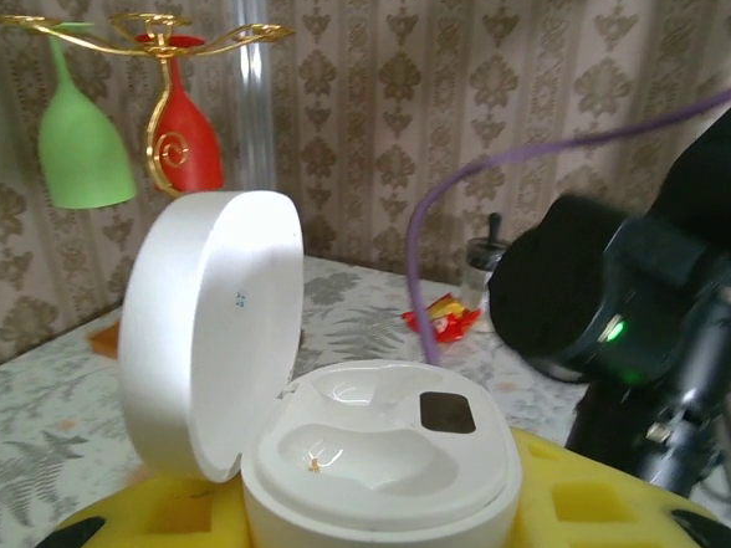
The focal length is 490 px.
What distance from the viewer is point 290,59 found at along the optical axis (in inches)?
31.19

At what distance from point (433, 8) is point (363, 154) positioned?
235 millimetres

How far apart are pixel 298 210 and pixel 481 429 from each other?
84.6 cm

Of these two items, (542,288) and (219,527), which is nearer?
(219,527)

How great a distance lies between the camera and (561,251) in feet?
0.603

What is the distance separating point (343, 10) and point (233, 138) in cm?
27.4

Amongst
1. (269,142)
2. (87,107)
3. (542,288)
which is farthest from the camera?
(269,142)

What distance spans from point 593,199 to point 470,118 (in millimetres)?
560

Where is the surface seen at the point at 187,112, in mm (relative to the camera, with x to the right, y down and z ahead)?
(-205, -186, 564)

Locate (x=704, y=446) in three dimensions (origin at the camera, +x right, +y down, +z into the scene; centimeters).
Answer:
(14.9, 7.6, 20.5)

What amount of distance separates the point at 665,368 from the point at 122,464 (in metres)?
0.409

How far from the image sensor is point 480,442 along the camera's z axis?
0.215 feet

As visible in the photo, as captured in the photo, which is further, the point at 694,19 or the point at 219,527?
the point at 694,19

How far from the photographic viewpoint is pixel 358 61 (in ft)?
2.445

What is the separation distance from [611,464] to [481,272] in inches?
15.40

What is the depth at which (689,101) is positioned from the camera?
0.585 metres

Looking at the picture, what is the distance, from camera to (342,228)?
86.4 cm

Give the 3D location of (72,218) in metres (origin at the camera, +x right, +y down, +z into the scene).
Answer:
(-0.358, -0.068, 0.597)

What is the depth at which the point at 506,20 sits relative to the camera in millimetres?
641

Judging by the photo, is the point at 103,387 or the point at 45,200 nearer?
the point at 103,387

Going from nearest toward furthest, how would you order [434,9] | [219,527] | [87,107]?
[219,527]
[87,107]
[434,9]

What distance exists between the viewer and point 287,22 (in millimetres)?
772

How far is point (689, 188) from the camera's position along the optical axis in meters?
0.220
